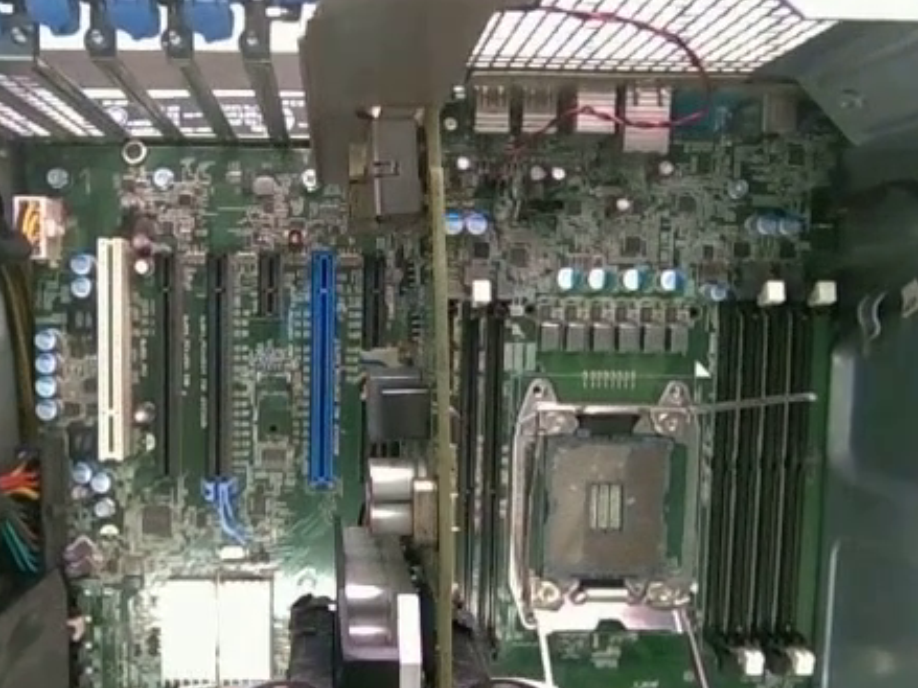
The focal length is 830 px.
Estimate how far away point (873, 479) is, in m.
0.308
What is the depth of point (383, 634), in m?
0.115
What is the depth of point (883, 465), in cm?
30.2
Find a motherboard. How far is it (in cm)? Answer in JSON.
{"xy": [226, 320], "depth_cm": 32.7}
